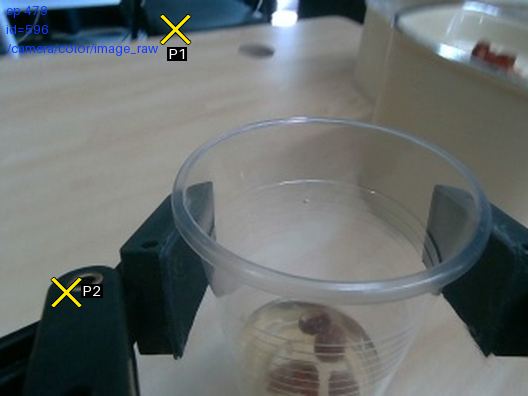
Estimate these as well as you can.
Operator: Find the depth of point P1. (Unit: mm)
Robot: 994
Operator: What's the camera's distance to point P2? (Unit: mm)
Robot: 66
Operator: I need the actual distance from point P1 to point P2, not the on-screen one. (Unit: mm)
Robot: 1065
